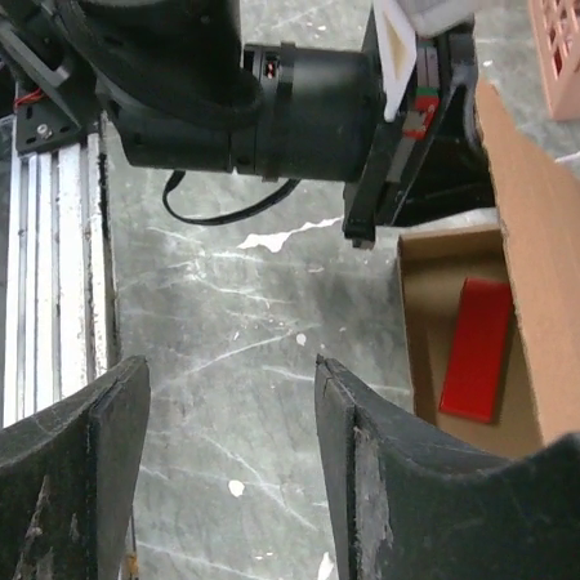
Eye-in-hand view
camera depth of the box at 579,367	180mm
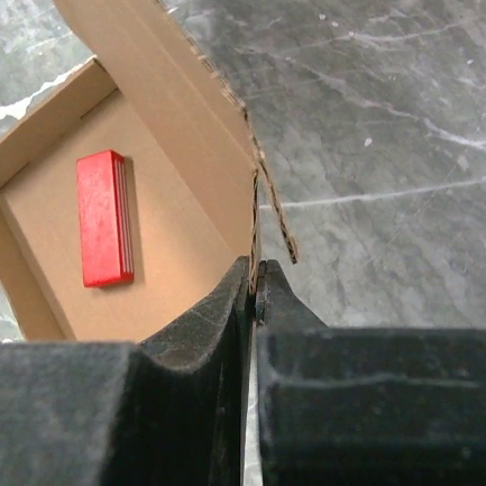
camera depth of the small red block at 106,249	276mm
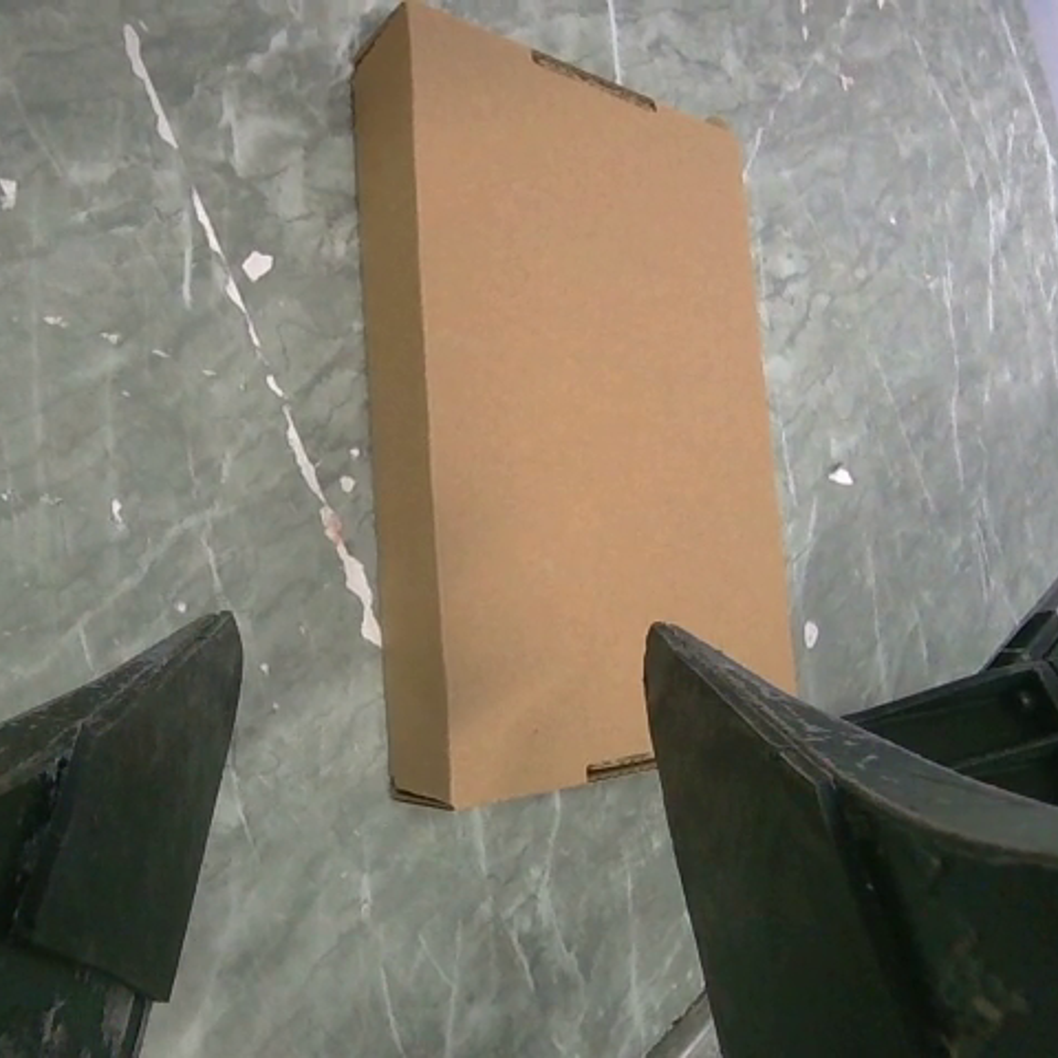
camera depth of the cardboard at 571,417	228mm
